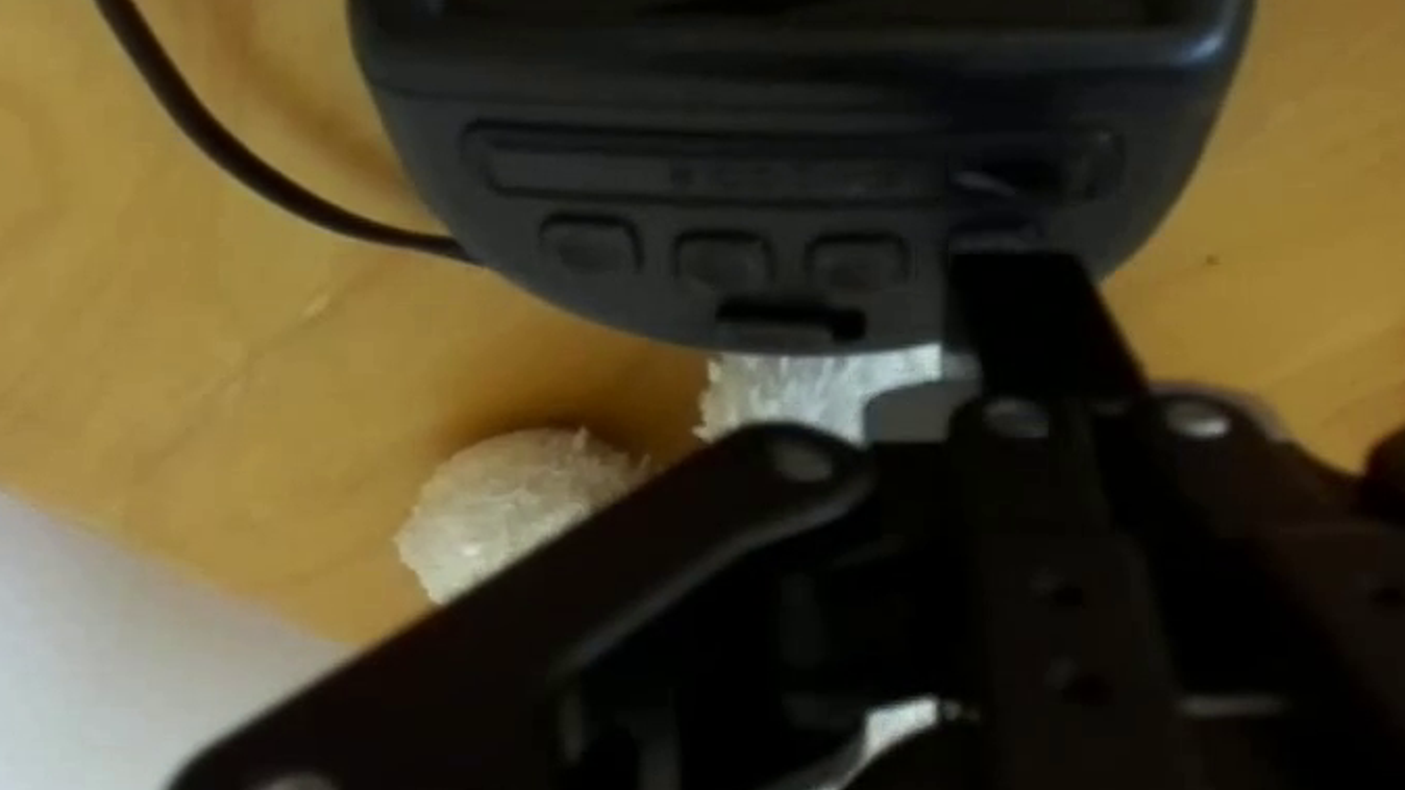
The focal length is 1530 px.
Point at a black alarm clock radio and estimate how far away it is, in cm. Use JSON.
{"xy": [734, 86], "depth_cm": 15.9}
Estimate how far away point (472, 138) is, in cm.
16.8
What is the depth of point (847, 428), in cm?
20.7
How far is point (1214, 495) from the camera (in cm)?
11.6
